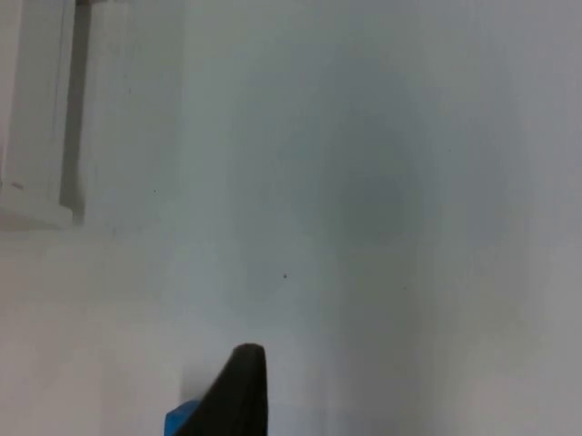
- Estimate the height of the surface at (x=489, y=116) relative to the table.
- Its height is 0.0cm.
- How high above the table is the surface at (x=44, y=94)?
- Its height is 4.5cm.
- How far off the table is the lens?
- It's 34.8cm up.
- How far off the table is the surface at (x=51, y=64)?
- Its height is 4.0cm.
